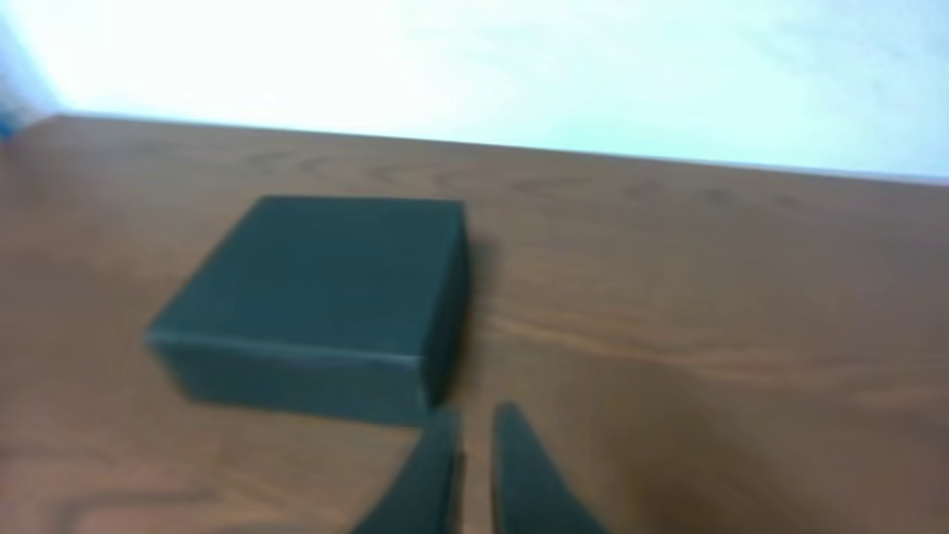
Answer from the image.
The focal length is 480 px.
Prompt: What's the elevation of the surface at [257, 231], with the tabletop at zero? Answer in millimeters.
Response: 82 millimeters

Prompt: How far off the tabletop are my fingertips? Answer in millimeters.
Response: 232 millimeters

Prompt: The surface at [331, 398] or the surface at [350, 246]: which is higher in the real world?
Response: the surface at [350, 246]

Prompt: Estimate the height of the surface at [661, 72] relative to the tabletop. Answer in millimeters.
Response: 96 millimeters

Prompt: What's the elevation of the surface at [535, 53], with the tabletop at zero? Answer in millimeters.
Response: 113 millimeters

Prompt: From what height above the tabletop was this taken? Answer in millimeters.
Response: 321 millimeters

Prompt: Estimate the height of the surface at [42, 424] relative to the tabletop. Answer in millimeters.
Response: 0 millimeters

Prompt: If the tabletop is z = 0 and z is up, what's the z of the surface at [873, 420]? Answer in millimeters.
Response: 0 millimeters

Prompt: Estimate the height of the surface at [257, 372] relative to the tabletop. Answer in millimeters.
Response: 52 millimeters

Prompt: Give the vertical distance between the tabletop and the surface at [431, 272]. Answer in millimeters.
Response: 82 millimeters

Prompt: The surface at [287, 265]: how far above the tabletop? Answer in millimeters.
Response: 83 millimeters

